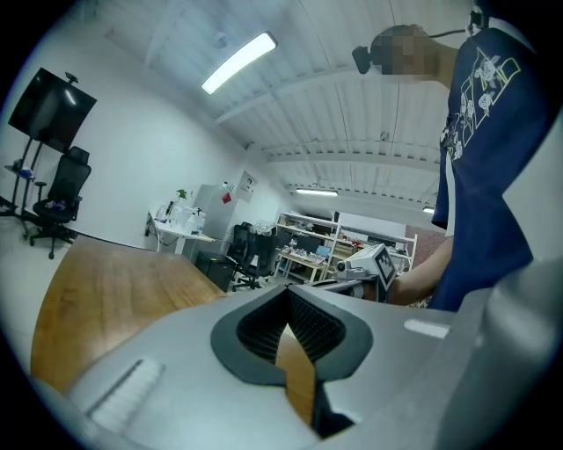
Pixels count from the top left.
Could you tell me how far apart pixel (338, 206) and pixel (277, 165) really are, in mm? 2223 mm
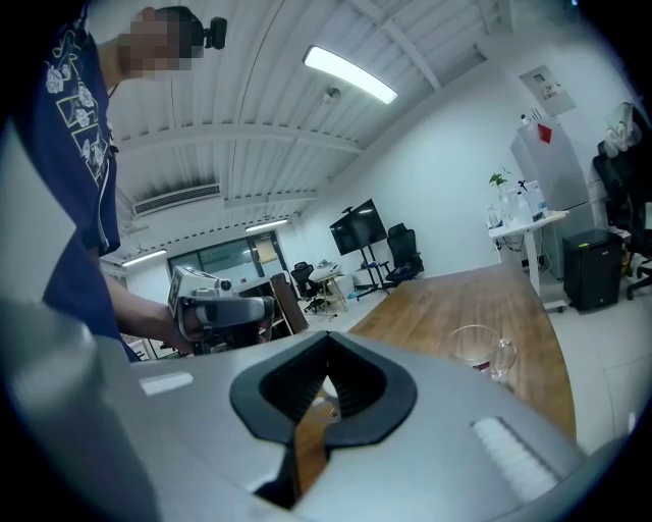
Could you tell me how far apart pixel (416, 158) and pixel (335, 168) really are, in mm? 1735 mm
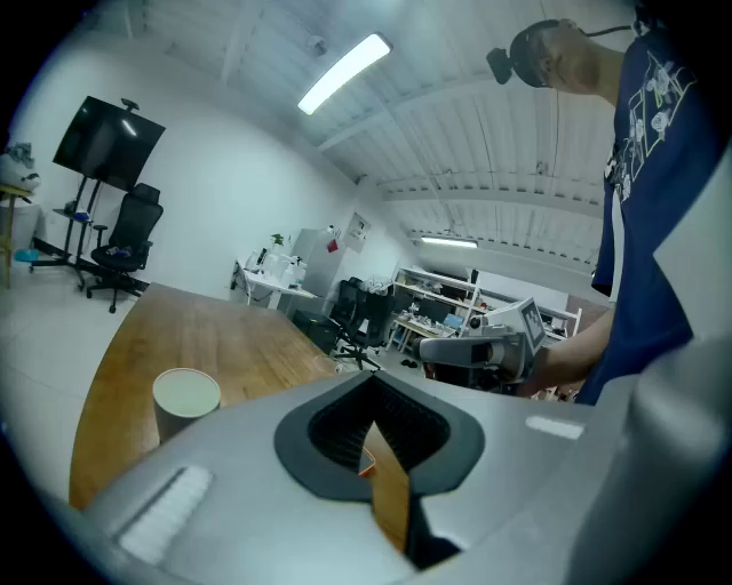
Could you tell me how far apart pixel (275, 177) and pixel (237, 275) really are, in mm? 1374 mm
